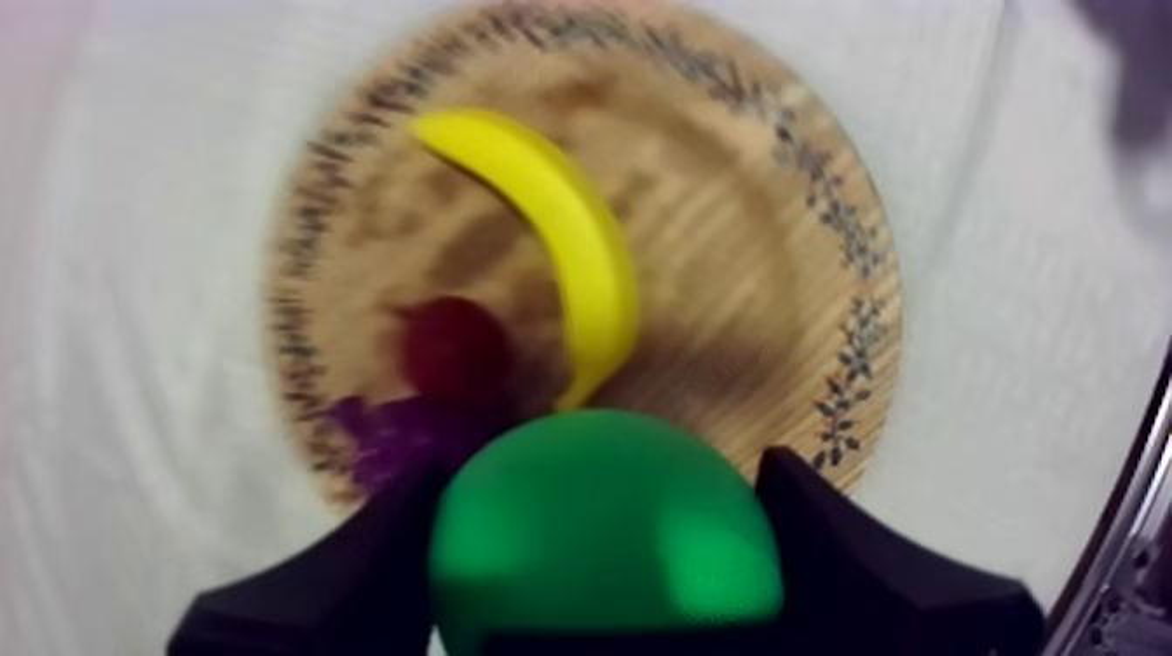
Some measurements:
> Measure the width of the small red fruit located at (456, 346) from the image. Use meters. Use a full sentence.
The width across the small red fruit located at (456, 346) works out to 0.05 m.
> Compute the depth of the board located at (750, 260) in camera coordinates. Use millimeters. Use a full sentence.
The distance between the lens and the board located at (750, 260) is 313 mm.
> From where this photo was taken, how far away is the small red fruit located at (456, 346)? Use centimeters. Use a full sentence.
The small red fruit located at (456, 346) is at a depth of 30 cm.
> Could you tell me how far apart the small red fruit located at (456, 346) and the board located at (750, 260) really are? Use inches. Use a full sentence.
The actual distance between the small red fruit located at (456, 346) and the board located at (750, 260) is close to 6 in.
